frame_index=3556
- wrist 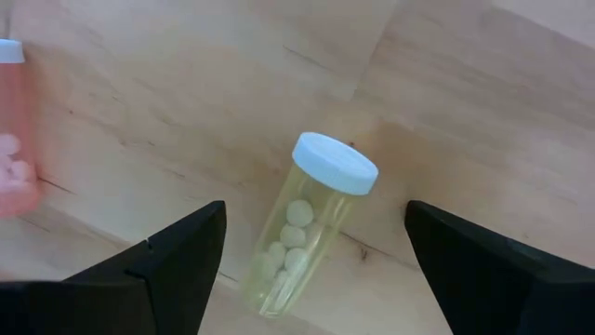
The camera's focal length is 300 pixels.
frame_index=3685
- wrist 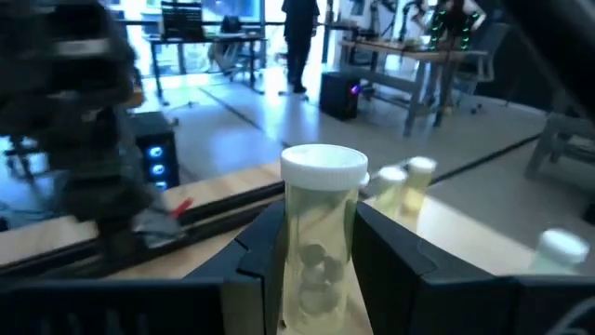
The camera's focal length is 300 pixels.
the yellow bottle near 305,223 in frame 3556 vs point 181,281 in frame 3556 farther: the yellow bottle near 305,223 in frame 3556
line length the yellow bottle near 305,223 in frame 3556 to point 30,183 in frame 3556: 110 millimeters
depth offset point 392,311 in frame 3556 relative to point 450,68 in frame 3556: 28 millimeters
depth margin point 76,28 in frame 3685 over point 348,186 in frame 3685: 102 millimeters
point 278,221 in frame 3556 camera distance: 115 millimeters
